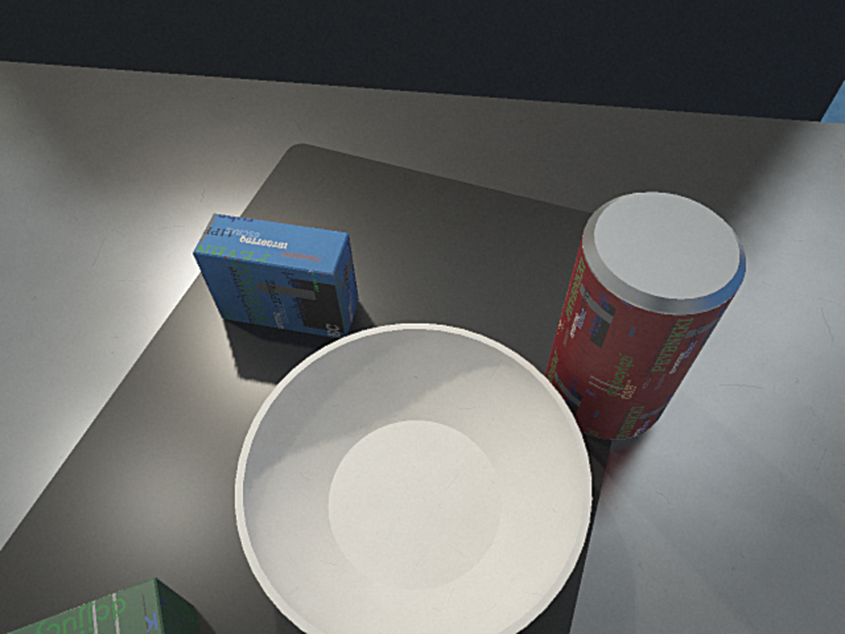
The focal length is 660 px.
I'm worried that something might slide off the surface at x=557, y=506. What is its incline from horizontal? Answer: ~51°
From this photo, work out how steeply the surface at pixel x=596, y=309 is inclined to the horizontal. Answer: ~90°
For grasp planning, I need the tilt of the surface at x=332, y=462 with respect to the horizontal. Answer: ~36°
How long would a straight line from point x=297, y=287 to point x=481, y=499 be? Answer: ~15cm
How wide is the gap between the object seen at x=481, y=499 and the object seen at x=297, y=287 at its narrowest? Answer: ~3cm
